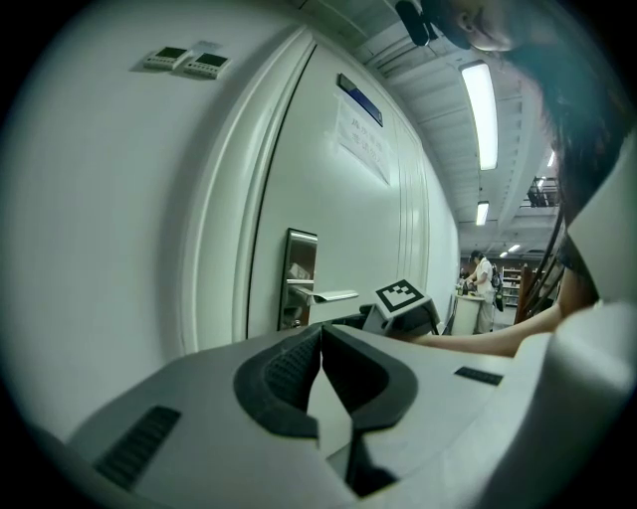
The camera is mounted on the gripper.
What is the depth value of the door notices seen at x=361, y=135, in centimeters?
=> The estimated depth of the door notices seen at x=361, y=135 from the camera is 44.3 cm.
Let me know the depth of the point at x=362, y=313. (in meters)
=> Relative to the camera, the point at x=362, y=313 sits at a depth of 0.202 m.
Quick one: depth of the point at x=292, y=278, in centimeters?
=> The point at x=292, y=278 lies at roughly 28.9 cm from the camera.
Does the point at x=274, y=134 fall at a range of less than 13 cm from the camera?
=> no
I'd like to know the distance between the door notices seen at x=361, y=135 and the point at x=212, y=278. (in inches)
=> The door notices seen at x=361, y=135 and the point at x=212, y=278 are 23.9 in apart.
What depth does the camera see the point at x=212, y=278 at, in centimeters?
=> Seen from the camera, the point at x=212, y=278 lies at a depth of 19.9 cm.
